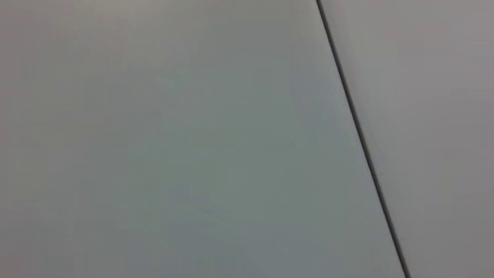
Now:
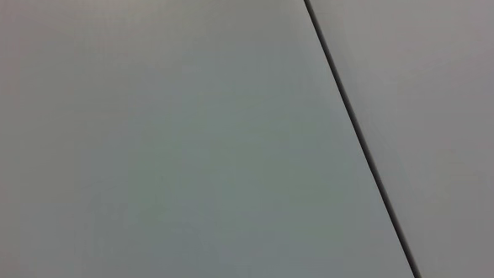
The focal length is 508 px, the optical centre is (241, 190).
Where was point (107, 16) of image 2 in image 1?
[151, 21]
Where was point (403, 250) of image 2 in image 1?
[391, 238]
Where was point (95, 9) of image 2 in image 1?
[141, 14]
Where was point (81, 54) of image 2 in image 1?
[126, 51]
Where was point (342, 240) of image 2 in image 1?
[342, 226]
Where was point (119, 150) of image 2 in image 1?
[156, 135]
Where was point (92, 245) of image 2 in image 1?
[128, 213]
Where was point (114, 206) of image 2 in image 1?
[148, 182]
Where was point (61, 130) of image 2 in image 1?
[105, 114]
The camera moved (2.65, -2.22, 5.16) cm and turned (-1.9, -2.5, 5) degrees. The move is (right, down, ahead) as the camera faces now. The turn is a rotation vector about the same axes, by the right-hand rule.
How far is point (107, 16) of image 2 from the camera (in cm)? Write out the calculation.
In image 1: (151, 21)
Lens distortion: small
With the camera's turn undone = (151, 21) rotated by (1.9, 2.5, -5) degrees = (158, 11)
Disparity in x = 158 - 107 = 51 px
Pixels from centre = 158 - 241 = -83 px
Depth = (focal length * move right - pixels from centre * move ahead) / disparity = (508 * 2.65 - (-83) * 5.16) / 51 = (1346.2 - (-428.28)) / 51 = 1774.48 / 51 = 34.8 cm
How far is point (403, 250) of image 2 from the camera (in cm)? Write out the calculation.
In image 1: (391, 238)
Lens distortion: small
With the camera's turn undone = (391, 238) rotated by (1.9, 2.5, -5) degrees = (418, 207)
Disparity in y = 207 - 250 = -43 px
Pixels from centre = 207 - 190 = 17 px
Depth = (focal length * move down - pixels from centre * move ahead) / disparity = (508 * (-2.22) - 17 * 5.16) / (-43) = (-1127.76 - 87.72) / (-43) = -1215.48 / (-43) = 28.3 cm
